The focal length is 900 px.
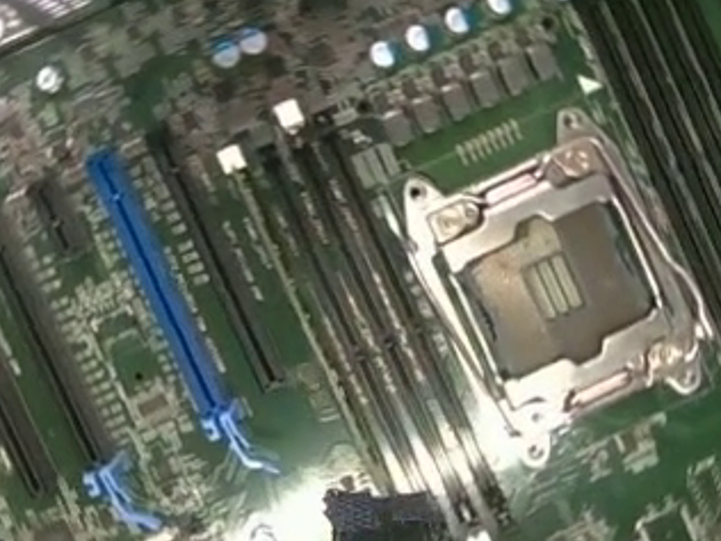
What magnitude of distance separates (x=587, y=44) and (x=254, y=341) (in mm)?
147

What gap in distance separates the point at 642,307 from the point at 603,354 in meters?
0.021

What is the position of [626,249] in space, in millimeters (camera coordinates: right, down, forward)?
(89, -7, 302)

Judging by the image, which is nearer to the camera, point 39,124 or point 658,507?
point 39,124

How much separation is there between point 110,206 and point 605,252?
0.533ft

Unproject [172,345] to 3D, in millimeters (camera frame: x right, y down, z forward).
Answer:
(-60, 24, 288)

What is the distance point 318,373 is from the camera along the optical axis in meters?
0.301

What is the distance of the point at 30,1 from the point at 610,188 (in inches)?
7.38

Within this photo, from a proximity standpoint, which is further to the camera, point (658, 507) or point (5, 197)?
point (658, 507)

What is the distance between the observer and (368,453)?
0.302 meters

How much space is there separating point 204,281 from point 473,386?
96 mm

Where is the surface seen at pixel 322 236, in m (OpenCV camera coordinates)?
(-0.012, -0.012, 0.296)

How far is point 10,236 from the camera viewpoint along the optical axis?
0.290 m

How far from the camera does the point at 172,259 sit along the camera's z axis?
29.5cm

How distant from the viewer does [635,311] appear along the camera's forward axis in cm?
30.4

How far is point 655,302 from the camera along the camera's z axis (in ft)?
0.990

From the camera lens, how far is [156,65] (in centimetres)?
28.8

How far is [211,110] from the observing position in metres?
0.291

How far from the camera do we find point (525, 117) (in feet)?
0.976

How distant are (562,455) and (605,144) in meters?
0.105

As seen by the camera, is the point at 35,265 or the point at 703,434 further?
the point at 703,434
